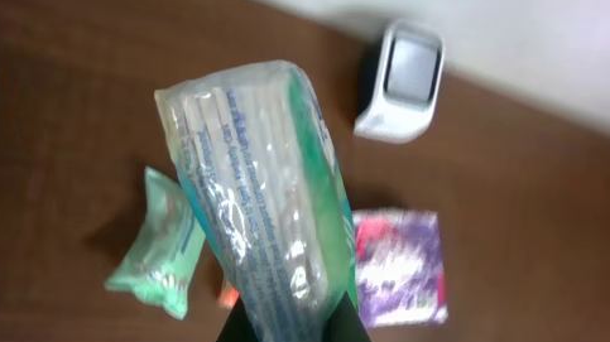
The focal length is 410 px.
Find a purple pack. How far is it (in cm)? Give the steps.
Pixel: (399, 254)
Edge pixels: (395, 210), (403, 323)
Apparent size = sqrt((403 - 395)**2 + (323 - 210)**2) = 113 px
Physical size ~ 12.4 cm
Distance = focal length * physical size / apparent size = 410 * 12.4 / 113 = 45.0 cm
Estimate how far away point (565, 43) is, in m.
0.53
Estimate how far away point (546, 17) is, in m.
0.49
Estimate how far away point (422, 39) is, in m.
0.49
